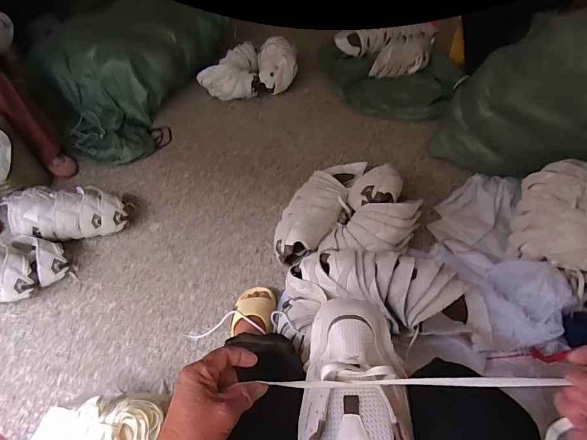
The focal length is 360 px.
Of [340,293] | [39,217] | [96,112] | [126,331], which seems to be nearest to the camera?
[340,293]

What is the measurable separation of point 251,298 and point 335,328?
19.96 inches

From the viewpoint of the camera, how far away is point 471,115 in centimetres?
107.2

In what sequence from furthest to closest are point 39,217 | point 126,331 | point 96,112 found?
point 96,112, point 39,217, point 126,331

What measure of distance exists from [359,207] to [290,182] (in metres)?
0.33

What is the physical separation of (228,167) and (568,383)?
1158 mm

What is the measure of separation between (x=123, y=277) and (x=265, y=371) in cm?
76.3

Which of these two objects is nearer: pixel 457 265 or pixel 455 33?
pixel 457 265

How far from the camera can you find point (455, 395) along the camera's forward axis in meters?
0.37

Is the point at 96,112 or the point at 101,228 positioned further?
the point at 96,112

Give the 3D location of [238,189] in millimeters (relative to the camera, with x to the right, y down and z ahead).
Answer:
(-194, -107, 1249)

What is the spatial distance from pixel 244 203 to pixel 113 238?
429mm

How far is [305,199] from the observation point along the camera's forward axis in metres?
1.05

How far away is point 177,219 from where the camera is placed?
3.826 feet

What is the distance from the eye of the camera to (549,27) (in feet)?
2.63

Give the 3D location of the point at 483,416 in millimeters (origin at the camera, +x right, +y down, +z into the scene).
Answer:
(186, 193, 366)

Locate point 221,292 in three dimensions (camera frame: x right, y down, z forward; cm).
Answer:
(-20.1, 19.9, 99.0)

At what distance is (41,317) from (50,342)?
0.09 m

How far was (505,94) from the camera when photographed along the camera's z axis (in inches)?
36.58

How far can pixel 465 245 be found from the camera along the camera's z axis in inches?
40.74

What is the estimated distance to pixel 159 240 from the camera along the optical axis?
111.6cm

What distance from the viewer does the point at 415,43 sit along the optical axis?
63.95 inches
